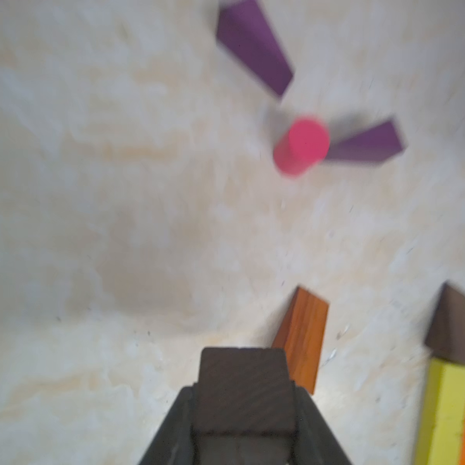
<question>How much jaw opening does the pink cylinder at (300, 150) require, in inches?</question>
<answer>1.1 in</answer>
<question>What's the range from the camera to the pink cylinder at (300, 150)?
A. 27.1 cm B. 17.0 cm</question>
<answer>B. 17.0 cm</answer>
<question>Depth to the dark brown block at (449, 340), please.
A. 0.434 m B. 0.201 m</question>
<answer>B. 0.201 m</answer>
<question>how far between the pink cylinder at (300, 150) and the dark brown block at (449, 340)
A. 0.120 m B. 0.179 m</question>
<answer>B. 0.179 m</answer>
